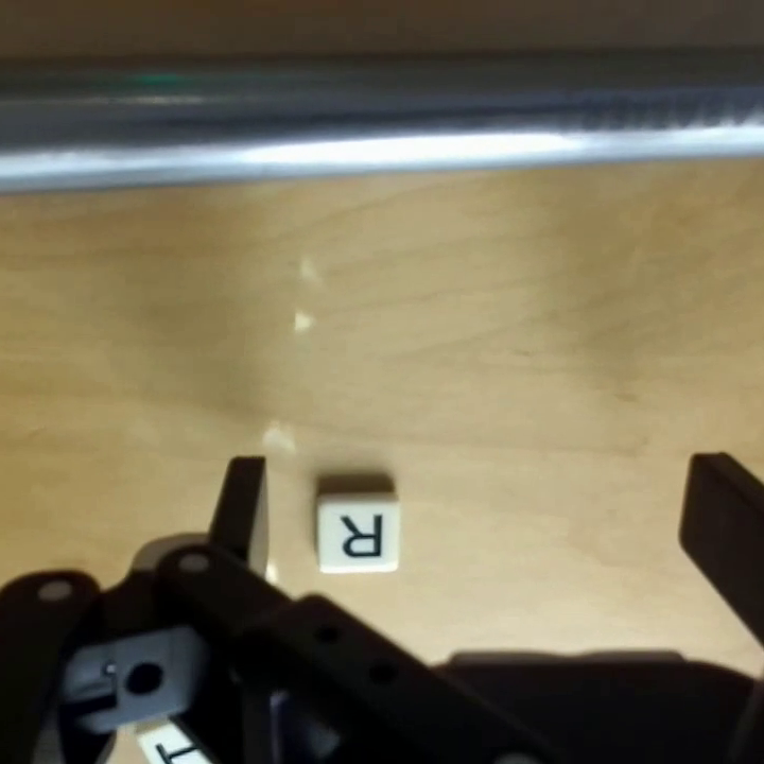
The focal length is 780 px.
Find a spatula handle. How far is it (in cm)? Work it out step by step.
Position in the image: (381, 119)
Opposite edges: (451, 55), (453, 167)
Apparent span = √((453 − 451)² + (167 − 55)²) = 112 px
Actual span ≈ 1.8 cm
Distance = focal length × actual span ÷ apparent span = 780 × 1.8 ÷ 112 = 12.5 cm
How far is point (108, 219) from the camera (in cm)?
15.0
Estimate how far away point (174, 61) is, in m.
0.13
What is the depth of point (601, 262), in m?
0.16
